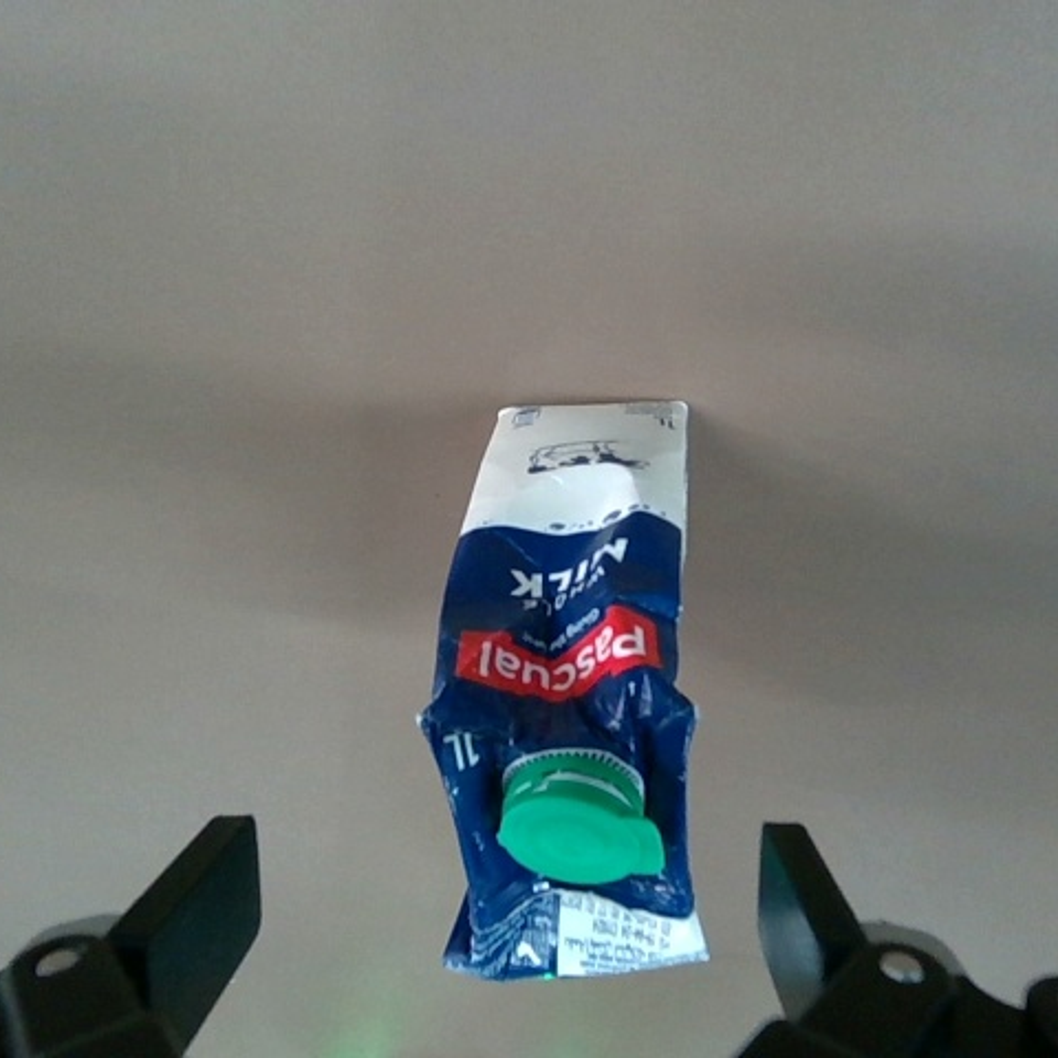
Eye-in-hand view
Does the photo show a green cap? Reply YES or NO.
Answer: YES
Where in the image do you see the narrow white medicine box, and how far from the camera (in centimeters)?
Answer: There isn't a narrow white medicine box in this view.
